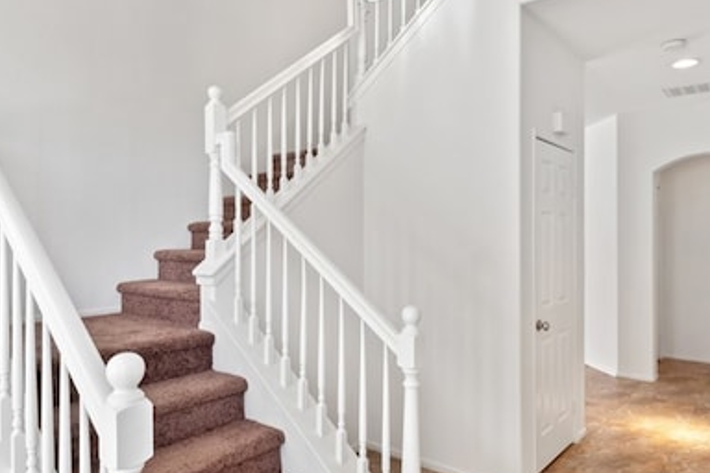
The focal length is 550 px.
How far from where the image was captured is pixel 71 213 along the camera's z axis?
341cm

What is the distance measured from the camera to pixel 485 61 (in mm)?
3299

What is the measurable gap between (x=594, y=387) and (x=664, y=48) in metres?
3.24

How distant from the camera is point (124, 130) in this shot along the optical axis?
3665 millimetres

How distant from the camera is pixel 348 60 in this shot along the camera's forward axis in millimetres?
4263

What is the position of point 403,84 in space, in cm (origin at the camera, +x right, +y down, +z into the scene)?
(33, -103, 372)

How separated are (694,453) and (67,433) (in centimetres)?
392

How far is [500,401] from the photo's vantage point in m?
3.25

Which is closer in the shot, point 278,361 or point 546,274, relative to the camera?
point 278,361

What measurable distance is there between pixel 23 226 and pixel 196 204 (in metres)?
2.48

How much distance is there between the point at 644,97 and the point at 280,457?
470 centimetres

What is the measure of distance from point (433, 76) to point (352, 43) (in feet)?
3.63

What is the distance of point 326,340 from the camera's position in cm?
346

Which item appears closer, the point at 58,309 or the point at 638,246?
the point at 58,309

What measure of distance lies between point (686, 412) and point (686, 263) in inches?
95.5

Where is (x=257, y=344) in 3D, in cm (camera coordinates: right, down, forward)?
(-48, 54, 274)

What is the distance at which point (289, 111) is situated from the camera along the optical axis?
182 inches

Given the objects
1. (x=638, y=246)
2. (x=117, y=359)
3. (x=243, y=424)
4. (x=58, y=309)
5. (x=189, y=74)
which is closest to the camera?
(x=117, y=359)

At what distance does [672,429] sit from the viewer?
4.18 meters

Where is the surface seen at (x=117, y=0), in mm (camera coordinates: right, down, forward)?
(-1538, -1527, 3618)

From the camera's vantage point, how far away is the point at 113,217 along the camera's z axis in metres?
3.61

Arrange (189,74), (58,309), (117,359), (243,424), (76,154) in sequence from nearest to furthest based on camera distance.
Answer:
(117,359), (58,309), (243,424), (76,154), (189,74)

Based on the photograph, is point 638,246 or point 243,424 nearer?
point 243,424
